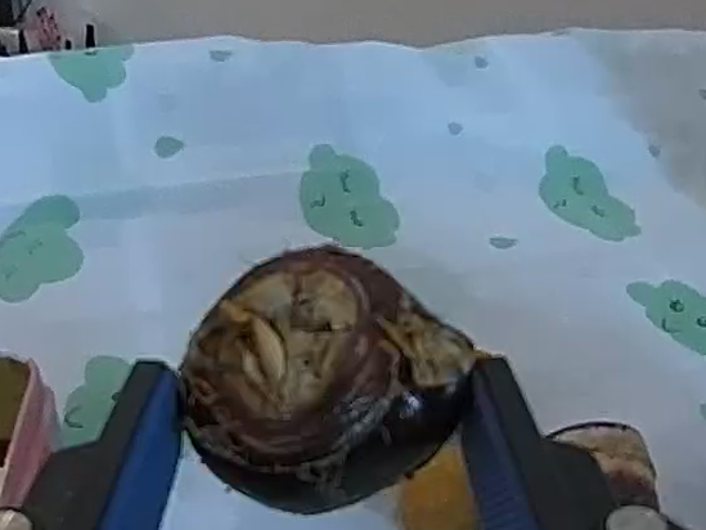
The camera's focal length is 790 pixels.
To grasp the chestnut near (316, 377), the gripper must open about 3.8 cm.
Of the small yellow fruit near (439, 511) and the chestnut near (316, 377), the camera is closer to the chestnut.
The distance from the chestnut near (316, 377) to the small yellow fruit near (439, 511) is 10.5 cm.
